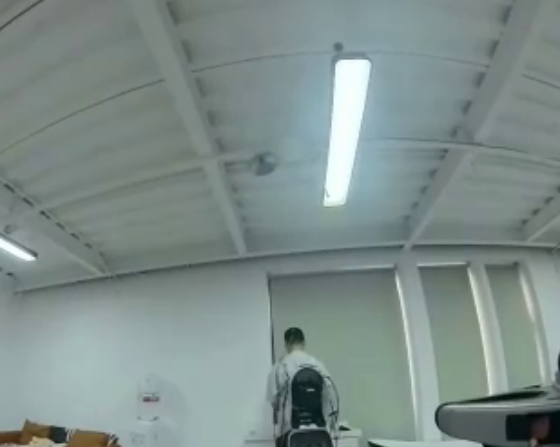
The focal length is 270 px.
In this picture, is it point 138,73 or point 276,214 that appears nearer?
point 138,73

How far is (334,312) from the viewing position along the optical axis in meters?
2.93

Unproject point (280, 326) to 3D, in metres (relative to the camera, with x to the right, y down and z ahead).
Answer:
(0.022, 1.105, 2.833)

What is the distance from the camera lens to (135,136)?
184.6 cm

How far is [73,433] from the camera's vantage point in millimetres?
1894

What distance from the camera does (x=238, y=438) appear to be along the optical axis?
6.756 ft

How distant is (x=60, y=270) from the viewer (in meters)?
3.07

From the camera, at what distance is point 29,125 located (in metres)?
1.50

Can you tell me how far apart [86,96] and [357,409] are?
3485mm

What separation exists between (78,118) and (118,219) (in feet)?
4.02

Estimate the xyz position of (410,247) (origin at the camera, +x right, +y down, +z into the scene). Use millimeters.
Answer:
(1534, 212, 3200)

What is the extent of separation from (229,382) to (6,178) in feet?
9.43

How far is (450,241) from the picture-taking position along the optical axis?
313.1 cm

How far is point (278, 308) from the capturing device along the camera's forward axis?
9.679 feet

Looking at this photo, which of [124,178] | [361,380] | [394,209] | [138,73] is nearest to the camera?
[138,73]

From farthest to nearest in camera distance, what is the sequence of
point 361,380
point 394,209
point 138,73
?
point 394,209 → point 361,380 → point 138,73

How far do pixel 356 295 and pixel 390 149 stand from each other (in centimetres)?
160.7

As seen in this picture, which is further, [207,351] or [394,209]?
[394,209]

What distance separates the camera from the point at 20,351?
246.0 cm

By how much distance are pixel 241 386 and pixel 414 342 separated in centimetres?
191.7

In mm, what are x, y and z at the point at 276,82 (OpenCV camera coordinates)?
(-3, -864, 1711)

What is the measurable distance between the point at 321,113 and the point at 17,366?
462.1cm
